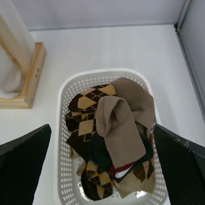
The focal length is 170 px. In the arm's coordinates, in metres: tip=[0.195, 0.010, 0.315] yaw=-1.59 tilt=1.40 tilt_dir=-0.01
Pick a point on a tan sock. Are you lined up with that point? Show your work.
Tan sock: at (118, 124)
Going straight down, the gripper lands at: (108, 170)
Gap right in the image ≈ 0.023 m
Gap up in the image ≈ 0.089 m
Image right, in the arm's axes = (cos(yaw), sin(yaw)) = (cos(-1.59), sin(-1.59)) = (-0.019, -1.000)
Image up, in the arm's axes = (-sin(yaw), cos(yaw)) = (1.000, -0.019)
Move = gap right · image right + gap up · image up = 0.023 · (-0.019, -1.000) + 0.089 · (1.000, -0.019) = (0.089, -0.025) m
Target = tip + move = (0.195, 0.010) + (0.089, -0.025) = (0.284, -0.015) m
Length of the move = √(0.089² + (-0.025)²) = 0.092 m
Lined up (within 0.02 m)? 0.092 ≥ 0.02, so no
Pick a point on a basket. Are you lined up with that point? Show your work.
Basket: at (63, 140)
Going straight down, the gripper lands at: (108, 170)
Gap right in the image ≈ -0.107 m
Gap up in the image ≈ 0.069 m
Image right, in the arm's axes = (cos(yaw), sin(yaw)) = (cos(-1.59), sin(-1.59)) = (-0.019, -1.000)
Image up, in the arm's axes = (-sin(yaw), cos(yaw)) = (1.000, -0.019)
Move = gap right · image right + gap up · image up = -0.107 · (-0.019, -1.000) + 0.069 · (1.000, -0.019) = (0.071, 0.106) m
Target = tip + move = (0.195, 0.010) + (0.071, 0.106) = (0.266, 0.116) m
Length of the move = √(0.071² + 0.106²) = 0.128 m
Lined up (within 0.02 m)? 0.128 ≥ 0.02, so no
